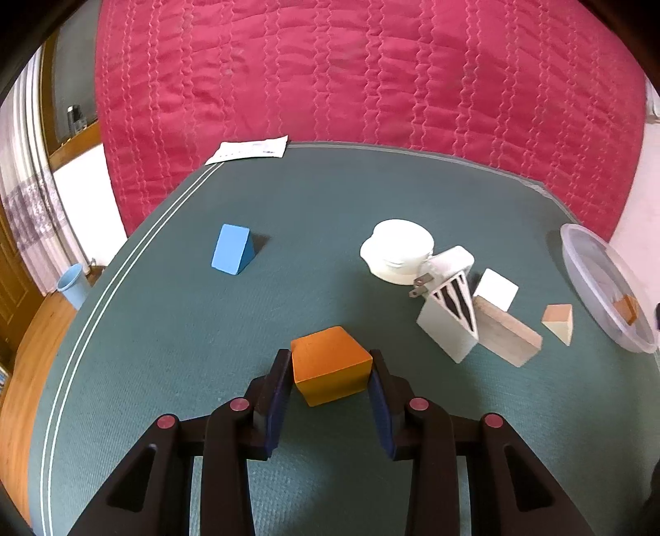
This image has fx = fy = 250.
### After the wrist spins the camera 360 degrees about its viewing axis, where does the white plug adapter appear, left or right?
Right

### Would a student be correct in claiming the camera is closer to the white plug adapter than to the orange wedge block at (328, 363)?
No

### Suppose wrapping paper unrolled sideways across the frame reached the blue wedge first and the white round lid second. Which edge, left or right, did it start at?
Left

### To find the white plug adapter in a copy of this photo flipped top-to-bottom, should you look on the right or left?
Right

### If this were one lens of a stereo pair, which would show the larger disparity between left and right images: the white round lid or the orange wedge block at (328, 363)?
The orange wedge block

